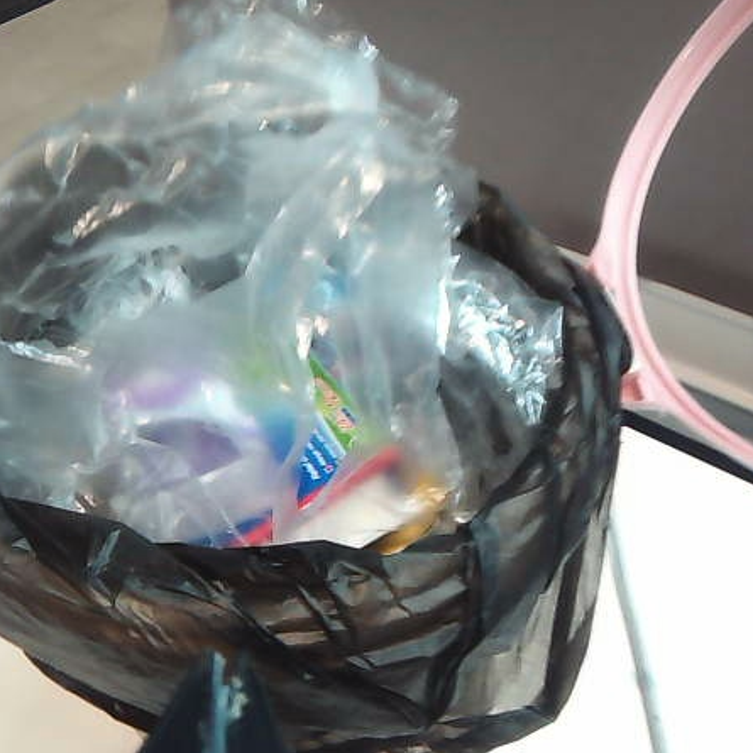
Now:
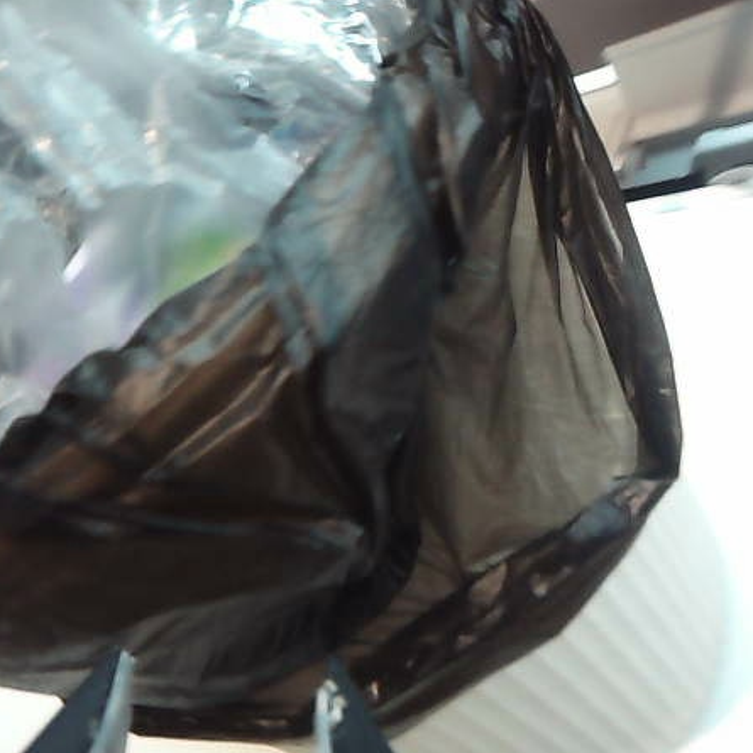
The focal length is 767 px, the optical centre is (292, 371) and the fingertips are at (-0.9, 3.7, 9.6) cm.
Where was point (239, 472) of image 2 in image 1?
[399, 678]
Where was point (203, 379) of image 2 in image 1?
[413, 621]
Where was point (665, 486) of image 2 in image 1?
[545, 719]
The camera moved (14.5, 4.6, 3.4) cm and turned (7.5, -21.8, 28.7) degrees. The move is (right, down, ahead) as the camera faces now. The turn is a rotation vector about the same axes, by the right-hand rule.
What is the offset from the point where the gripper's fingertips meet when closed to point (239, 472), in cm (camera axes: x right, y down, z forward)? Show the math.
Match in image 1: (399, 678)
Lens distortion: small
With the camera's turn undone = (399, 678) rotated by (-7.5, 21.8, -28.7) degrees = (948, 672)
Parallax in x = 948 − 239 = 709 px
Pixels from centre = 948 − 292 = 656 px
Depth = (focal length × move right − pixels from centre × move ahead) ÷ parallax = (767 × 14.5 − 656 × 3.4) ÷ 709 = (11121.5 − 2230.4) ÷ 709 = 8891.1 ÷ 709 = 12.5 cm
Right of the camera = (x − centre x) × depth ÷ focal length = (239 − 292) × 12.5 ÷ 767 = -0.9 cm
Down from the camera = (y − centre y) × depth ÷ focal length = (472 − 371) × 12.5 ÷ 767 = 1.6 cm
Offset = (right, down, depth) − fingertips = (-0.9, 1.6, 12.5) − (-0.9, 3.7, 9.6) = (0.0, -2.1, 2.9) cm
Would the fingertips close on that exact spot? no
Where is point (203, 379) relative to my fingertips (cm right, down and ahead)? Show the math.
Match in image 1: (413, 621)
Lens distortion: small
With the camera's turn undone = (413, 621) rotated by (-7.5, 21.8, -28.7) degrees = (923, 597)
Parallax in x = 923 − 203 = 720 px
Pixels from centre = 923 − 292 = 631 px
Depth = (focal length × move right − pixels from centre × move ahead) ÷ parallax = (767 × 14.5 − 631 × 3.4) ÷ 720 = (11121.5 − 2145.4) ÷ 720 = 8976.1 ÷ 720 = 12.5 cm
Right of the camera = (x − centre x) × depth ÷ focal length = (203 − 292) × 12.5 ÷ 767 = -1.5 cm
Down from the camera = (y − centre y) × depth ÷ focal length = (379 − 371) × 12.5 ÷ 767 = 0.1 cm
Offset = (right, down, depth) − fingertips = (-1.5, 0.1, 12.5) − (-0.9, 3.7, 9.6) = (-0.6, -3.6, 2.9) cm
Would the fingertips close on that exact spot? no
